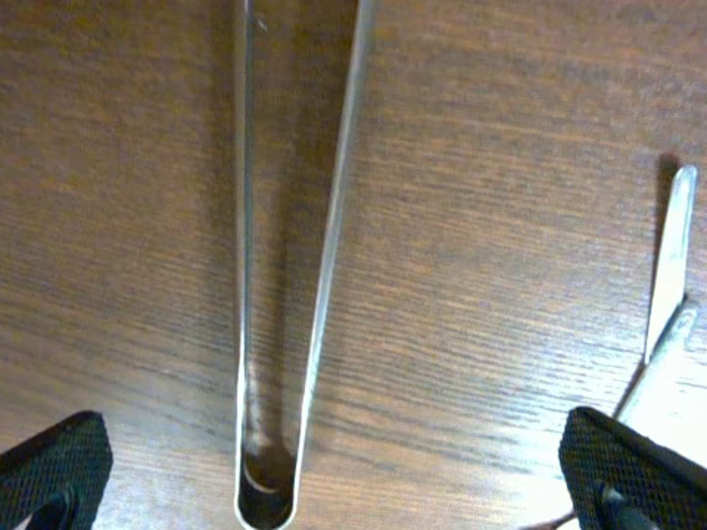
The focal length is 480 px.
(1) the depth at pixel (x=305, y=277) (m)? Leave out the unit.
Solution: 0.155
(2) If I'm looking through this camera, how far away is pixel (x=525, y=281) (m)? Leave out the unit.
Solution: 0.155
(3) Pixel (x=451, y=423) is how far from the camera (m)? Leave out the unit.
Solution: 0.169
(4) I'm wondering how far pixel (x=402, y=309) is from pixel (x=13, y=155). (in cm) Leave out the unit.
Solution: 13.2
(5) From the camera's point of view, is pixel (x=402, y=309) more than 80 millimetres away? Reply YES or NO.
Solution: YES
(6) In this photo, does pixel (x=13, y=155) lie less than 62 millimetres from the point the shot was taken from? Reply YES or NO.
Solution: NO
